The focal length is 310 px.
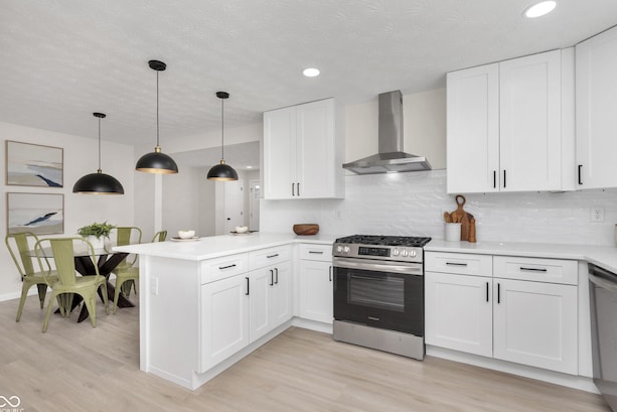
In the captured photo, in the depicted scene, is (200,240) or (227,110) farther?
(227,110)

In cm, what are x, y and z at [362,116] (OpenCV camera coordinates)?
(63, -104, 362)

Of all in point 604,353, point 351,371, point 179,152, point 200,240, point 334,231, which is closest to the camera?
point 604,353

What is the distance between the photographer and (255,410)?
76.8 inches

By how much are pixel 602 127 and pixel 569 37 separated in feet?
2.26

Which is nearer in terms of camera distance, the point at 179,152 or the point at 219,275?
the point at 219,275

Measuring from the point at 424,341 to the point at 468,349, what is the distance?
13.1 inches

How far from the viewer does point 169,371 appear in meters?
2.29

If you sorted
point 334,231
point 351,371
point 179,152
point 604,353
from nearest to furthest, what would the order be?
point 604,353, point 351,371, point 334,231, point 179,152

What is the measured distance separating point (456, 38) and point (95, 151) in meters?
5.63

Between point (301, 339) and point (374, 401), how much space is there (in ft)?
3.58

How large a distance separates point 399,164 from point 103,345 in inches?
126

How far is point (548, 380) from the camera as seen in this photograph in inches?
90.2

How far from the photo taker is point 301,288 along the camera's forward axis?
10.6ft

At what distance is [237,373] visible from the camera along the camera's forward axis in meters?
2.39

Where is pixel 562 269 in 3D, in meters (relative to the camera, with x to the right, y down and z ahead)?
(1.75, 0.44, 2.17)

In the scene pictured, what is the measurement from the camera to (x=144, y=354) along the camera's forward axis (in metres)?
2.38

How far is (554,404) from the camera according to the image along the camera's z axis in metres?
2.02

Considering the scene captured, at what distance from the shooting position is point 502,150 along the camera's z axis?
8.59 ft

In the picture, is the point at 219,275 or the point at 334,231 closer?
the point at 219,275

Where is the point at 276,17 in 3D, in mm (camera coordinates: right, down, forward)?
(-206, -1201, 1981)

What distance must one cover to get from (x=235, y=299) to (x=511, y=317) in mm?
2094

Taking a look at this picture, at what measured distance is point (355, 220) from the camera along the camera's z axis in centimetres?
363
